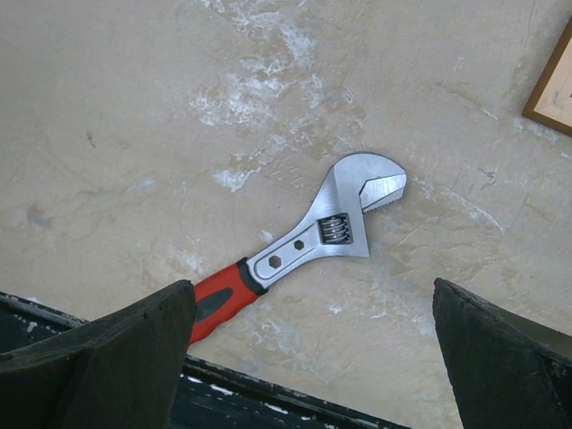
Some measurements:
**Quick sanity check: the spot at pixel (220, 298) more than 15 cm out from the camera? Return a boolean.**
True

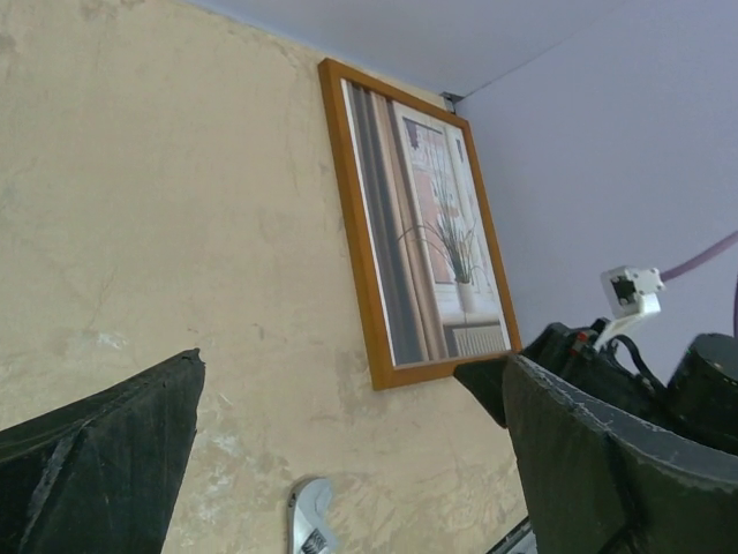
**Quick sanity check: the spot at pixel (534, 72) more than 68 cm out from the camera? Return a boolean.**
True

